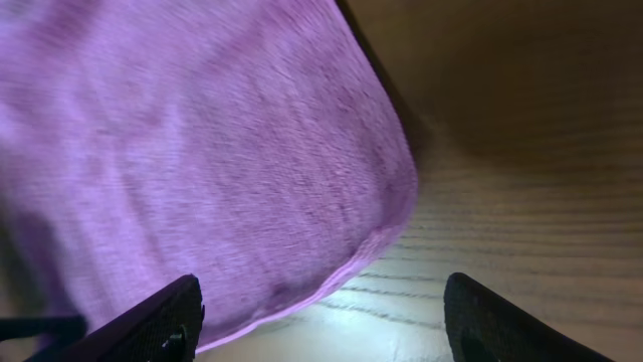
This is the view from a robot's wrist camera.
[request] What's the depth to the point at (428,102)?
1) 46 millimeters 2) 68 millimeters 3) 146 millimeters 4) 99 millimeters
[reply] 3)
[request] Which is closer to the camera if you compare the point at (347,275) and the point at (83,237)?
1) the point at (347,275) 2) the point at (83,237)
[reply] 1)
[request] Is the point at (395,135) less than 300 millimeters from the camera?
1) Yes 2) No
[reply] 1)
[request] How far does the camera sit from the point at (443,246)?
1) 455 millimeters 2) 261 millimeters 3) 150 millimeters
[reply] 3)
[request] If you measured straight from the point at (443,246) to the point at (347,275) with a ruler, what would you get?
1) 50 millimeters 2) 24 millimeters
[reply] 1)
